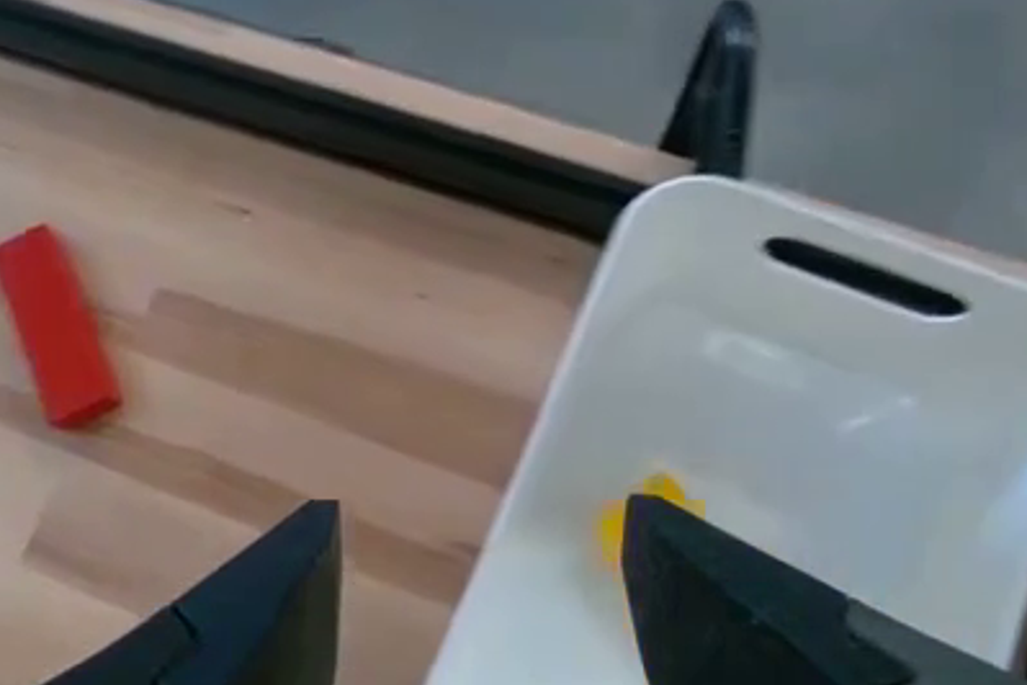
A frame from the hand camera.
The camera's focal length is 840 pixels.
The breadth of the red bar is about 28 mm.
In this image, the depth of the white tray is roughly 290 mm.
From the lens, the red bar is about 316 mm away.
